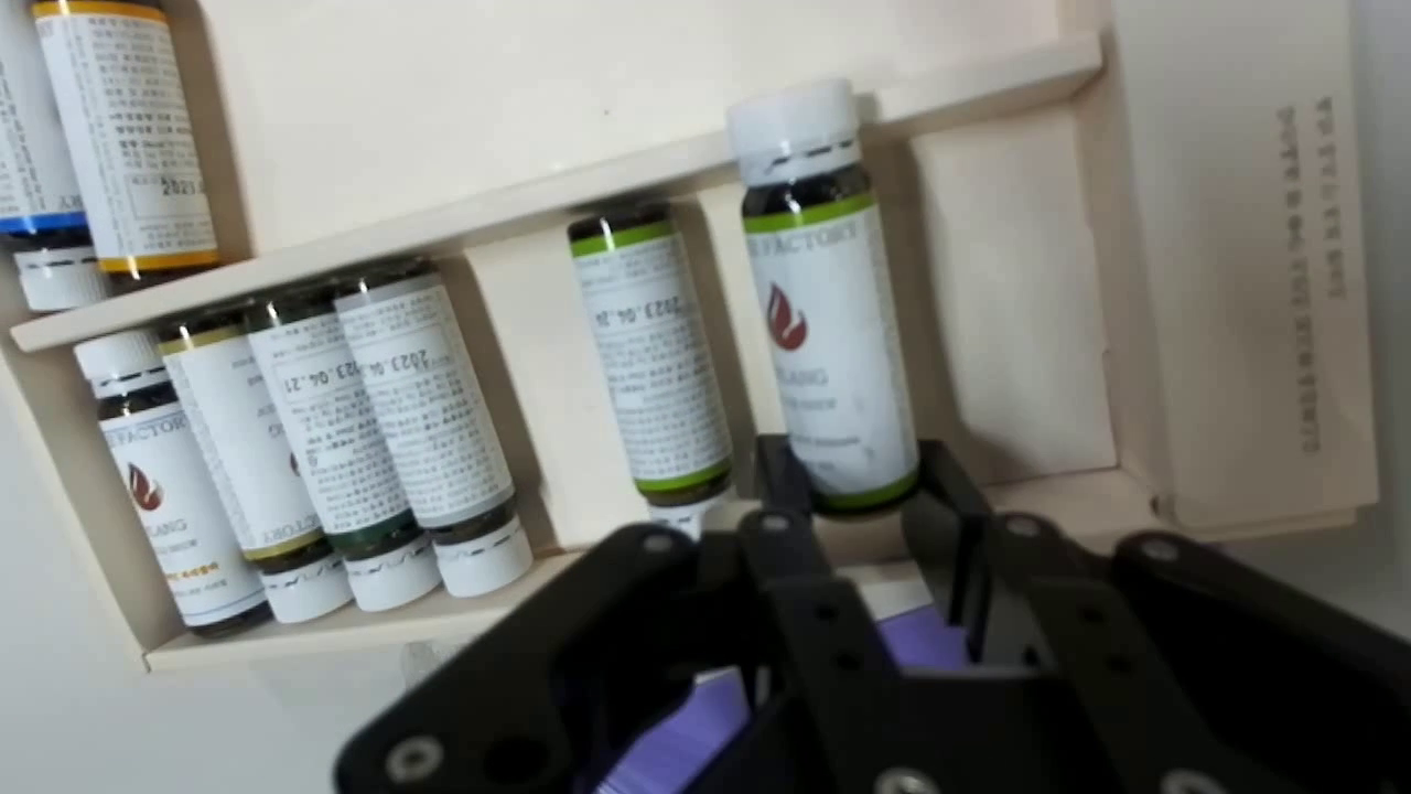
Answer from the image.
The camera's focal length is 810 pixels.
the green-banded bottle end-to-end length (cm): 8
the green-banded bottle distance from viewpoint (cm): 15
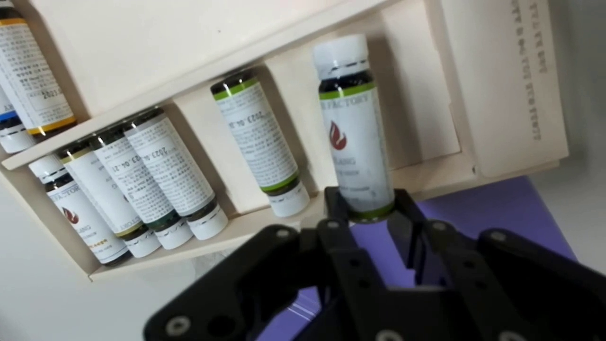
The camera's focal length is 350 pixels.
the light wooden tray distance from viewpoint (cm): 14
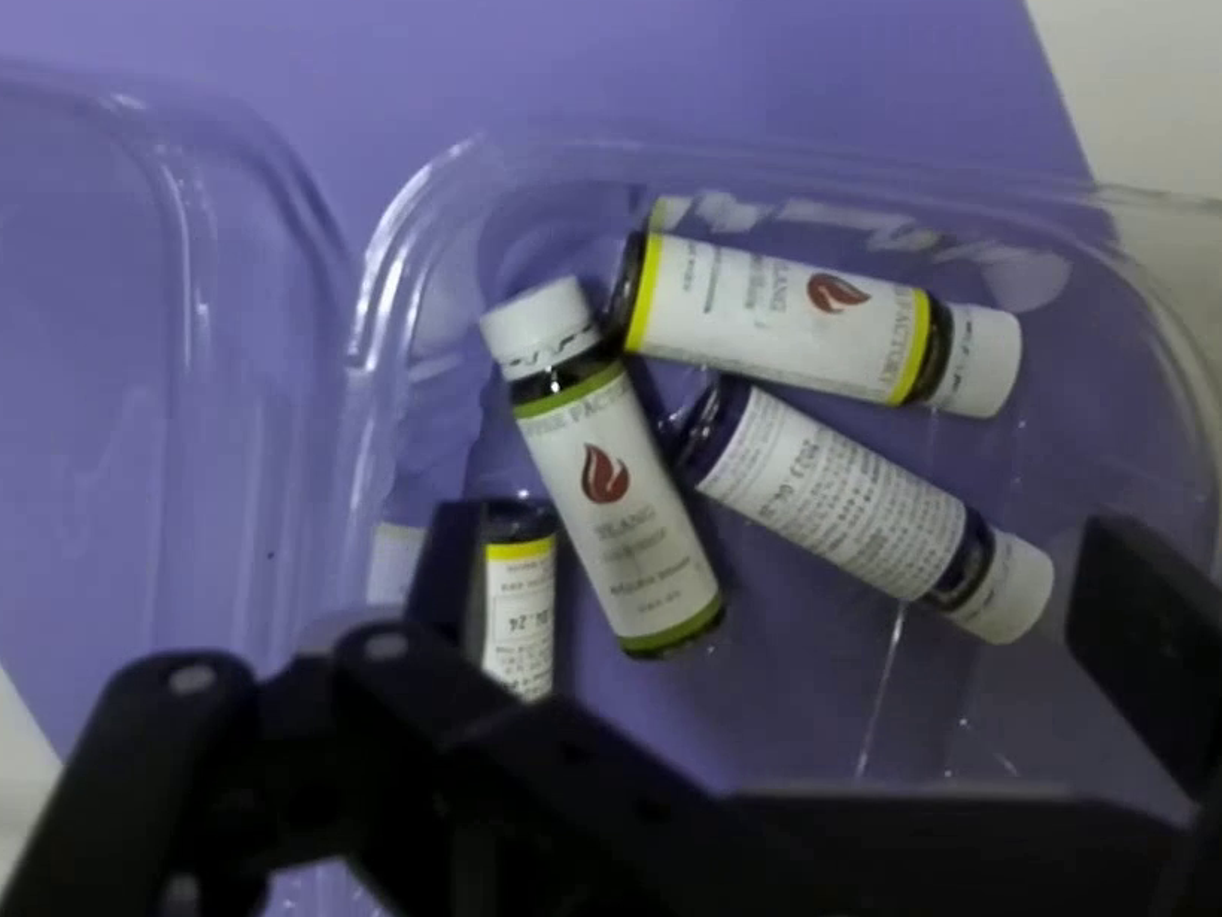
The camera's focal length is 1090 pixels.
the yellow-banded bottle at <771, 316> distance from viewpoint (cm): 21
